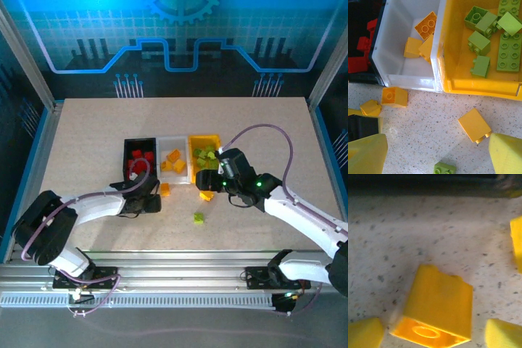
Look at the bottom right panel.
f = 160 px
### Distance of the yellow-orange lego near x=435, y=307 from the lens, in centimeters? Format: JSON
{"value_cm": 7.4}

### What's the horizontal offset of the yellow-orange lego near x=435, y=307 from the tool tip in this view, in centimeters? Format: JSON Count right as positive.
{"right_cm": 0.2}

